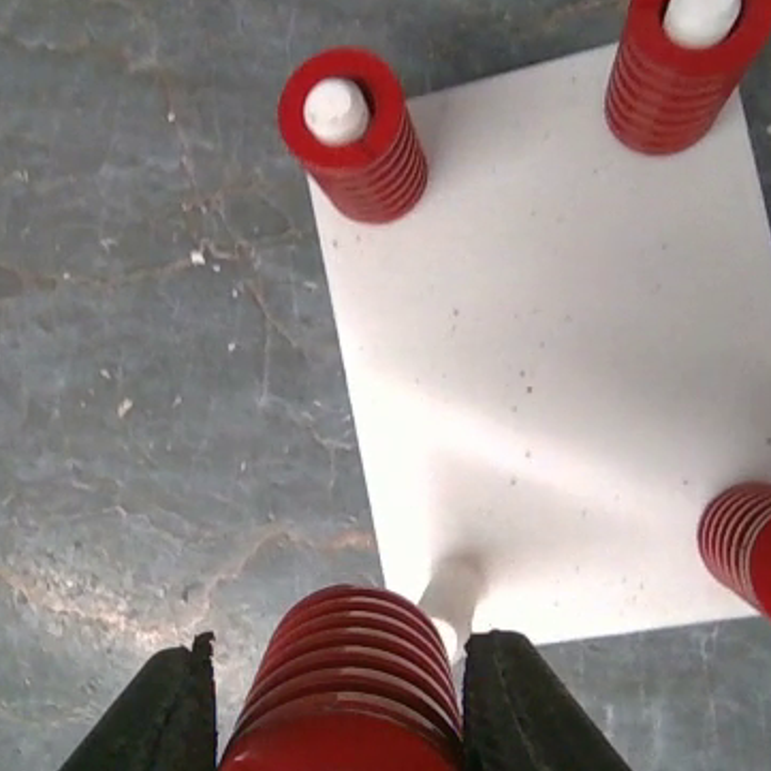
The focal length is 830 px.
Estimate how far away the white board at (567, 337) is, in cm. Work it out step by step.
Real span ~ 15.7 cm
Opposite edges: (517, 72), (623, 630)
Apparent span = sqrt((623 - 517)**2 + (630 - 72)**2) = 568 px
Depth = focal length * real span / apparent span = 830 * 15.7 / 568 = 22.9 cm
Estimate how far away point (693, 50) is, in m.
0.174
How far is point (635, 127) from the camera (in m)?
0.210
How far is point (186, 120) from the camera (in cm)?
26.9
